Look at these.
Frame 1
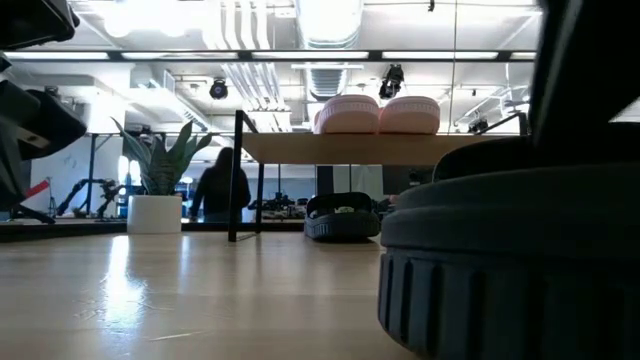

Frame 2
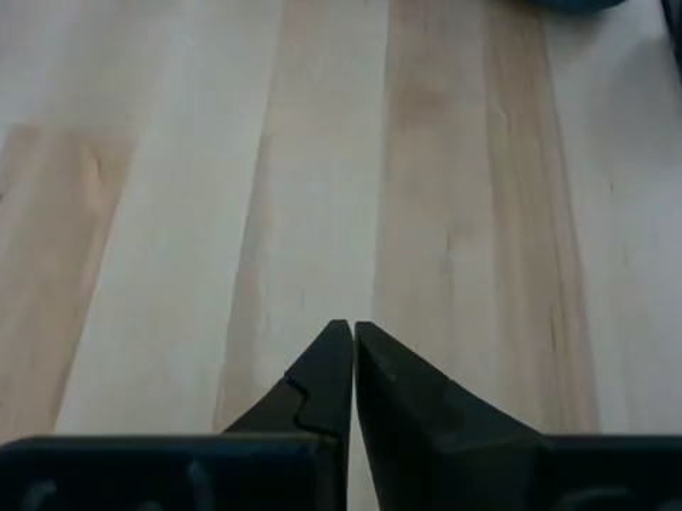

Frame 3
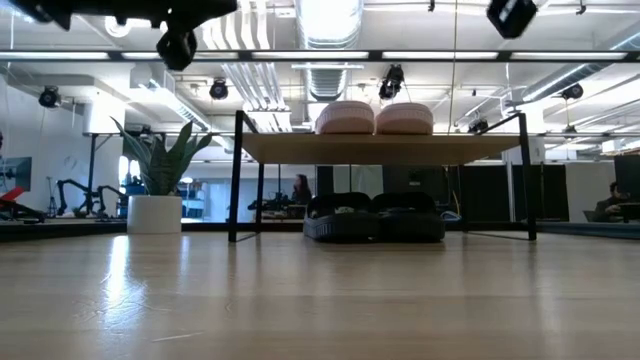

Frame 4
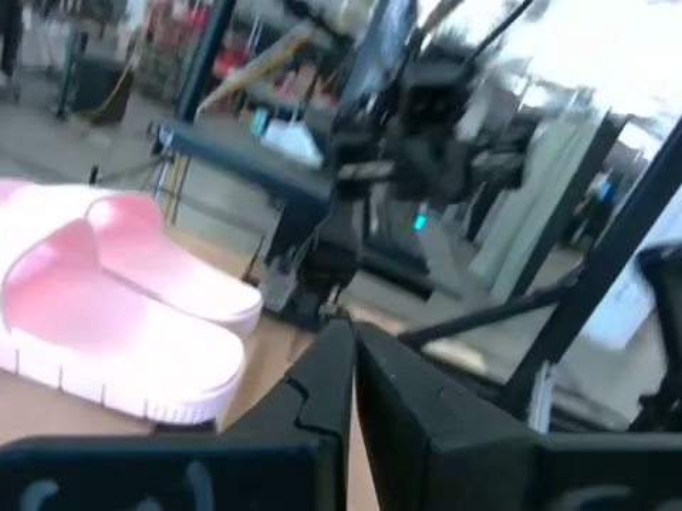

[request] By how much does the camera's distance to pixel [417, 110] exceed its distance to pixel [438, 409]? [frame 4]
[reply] approx. 381 millimetres
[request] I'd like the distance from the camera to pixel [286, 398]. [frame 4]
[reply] approx. 65 millimetres
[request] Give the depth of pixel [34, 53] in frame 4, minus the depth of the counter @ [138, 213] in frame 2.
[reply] 3223 millimetres
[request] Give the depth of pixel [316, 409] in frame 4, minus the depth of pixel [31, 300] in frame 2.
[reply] -76 millimetres
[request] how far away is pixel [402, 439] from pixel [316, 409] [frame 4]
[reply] approx. 14 millimetres
